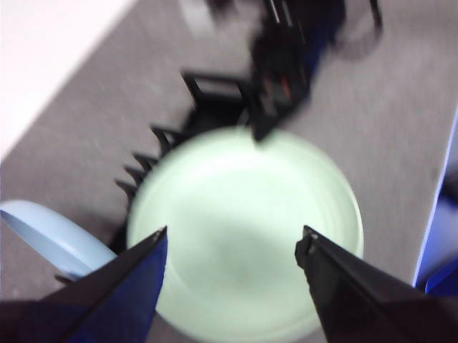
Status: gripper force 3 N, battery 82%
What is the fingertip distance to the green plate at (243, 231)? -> Close to 0.197m.
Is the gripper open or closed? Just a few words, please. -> Open, fingers apart.
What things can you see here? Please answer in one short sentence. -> I can see a pale green plate, a light blue rounded object, a black rack-like object, something dark blue at the right, a grey surface and two dark gripper fingers.
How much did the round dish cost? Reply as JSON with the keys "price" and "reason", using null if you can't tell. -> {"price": null, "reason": "The photo does not show what the dish cost."}
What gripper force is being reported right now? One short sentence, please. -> The reported gripper force is 3 N.
